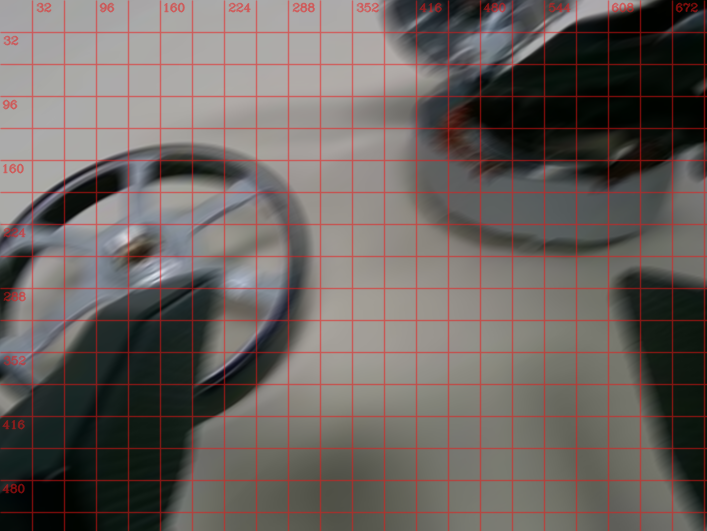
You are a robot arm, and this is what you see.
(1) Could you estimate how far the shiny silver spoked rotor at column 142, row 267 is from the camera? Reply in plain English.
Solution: It's about 151 mm away.
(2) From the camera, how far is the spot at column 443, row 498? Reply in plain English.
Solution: I'd estimate 133 mm.
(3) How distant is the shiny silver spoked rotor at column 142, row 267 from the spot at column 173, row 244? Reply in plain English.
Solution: 10 mm or so.
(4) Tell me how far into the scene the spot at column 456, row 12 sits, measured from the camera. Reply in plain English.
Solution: Maybe 218 mm.
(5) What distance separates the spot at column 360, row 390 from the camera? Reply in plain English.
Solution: I'd say 156 mm.
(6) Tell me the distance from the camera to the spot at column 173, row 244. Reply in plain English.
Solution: Looks like 157 mm.
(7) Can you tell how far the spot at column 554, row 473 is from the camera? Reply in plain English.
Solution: 132 mm.
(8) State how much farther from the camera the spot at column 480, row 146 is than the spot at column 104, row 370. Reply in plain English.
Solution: The spot at column 480, row 146 is farther by 134 mm.
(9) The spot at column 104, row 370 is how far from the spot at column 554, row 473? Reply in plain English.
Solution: Approximately 102 mm.
